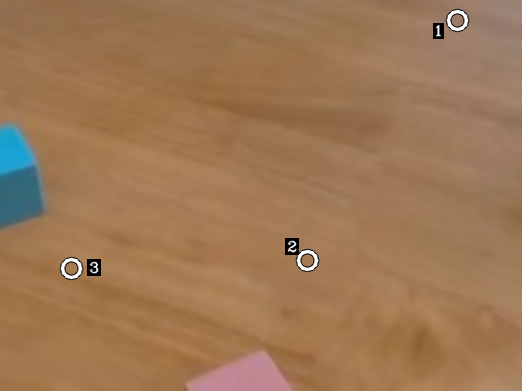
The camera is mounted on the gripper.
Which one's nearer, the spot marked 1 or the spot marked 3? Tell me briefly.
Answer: The spot marked 3, by the look of it.
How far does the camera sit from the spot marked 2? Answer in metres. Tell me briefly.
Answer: Maybe 0.291 metres.
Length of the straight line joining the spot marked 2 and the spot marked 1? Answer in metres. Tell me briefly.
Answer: Straight line: 0.246 metres.
